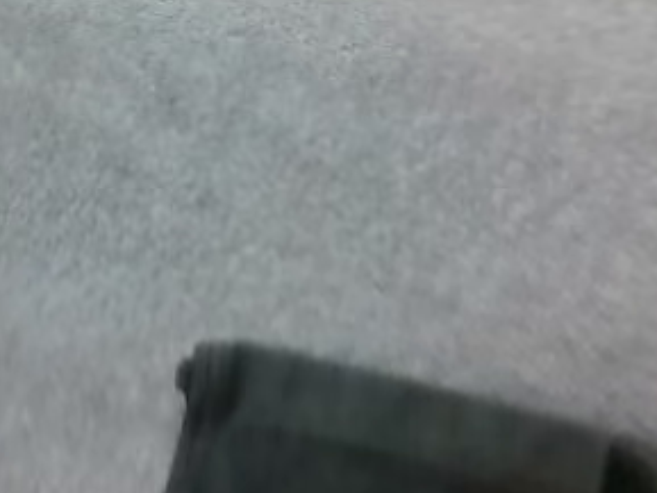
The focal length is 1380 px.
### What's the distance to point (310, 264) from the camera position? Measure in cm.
34.7 cm

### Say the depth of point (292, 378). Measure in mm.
335 mm

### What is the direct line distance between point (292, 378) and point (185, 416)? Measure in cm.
2.8 cm

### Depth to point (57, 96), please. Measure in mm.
393 mm

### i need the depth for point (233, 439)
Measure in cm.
33.2 cm

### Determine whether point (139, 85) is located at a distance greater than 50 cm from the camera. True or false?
false

